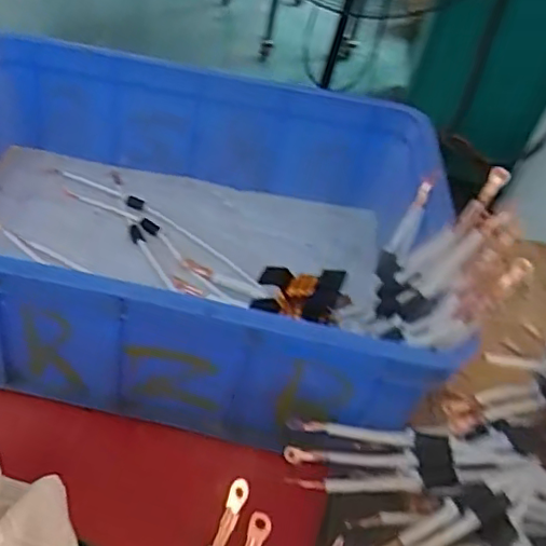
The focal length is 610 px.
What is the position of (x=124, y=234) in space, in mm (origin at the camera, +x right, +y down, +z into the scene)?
(-200, -51, 802)

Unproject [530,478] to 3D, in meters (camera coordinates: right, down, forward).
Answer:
(0.214, 0.171, 0.575)

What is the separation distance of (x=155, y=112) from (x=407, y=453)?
20.51 inches

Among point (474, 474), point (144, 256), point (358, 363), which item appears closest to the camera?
point (358, 363)

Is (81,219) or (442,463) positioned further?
(81,219)

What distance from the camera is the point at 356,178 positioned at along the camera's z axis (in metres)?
0.867

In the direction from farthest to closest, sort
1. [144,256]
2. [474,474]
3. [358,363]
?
[144,256] → [474,474] → [358,363]

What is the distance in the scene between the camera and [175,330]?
21.18 inches

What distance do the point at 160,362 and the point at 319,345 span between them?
163mm

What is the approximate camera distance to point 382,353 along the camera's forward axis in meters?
0.516

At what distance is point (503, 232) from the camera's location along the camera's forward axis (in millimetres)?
555

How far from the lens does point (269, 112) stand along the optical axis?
81.2 centimetres

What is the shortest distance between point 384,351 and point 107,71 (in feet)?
1.703

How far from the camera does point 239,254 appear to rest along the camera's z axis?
2.693ft

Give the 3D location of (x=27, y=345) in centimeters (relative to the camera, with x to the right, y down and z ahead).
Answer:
(-24.2, 7.2, 58.8)

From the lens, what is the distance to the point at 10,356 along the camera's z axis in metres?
0.598

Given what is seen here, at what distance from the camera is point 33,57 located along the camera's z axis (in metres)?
0.774

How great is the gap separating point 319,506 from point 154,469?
15.9cm

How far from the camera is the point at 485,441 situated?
0.615 m

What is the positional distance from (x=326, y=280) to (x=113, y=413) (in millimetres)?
265

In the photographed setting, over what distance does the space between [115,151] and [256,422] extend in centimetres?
46.9

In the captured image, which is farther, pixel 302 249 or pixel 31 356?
pixel 302 249

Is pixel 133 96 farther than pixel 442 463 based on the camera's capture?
Yes
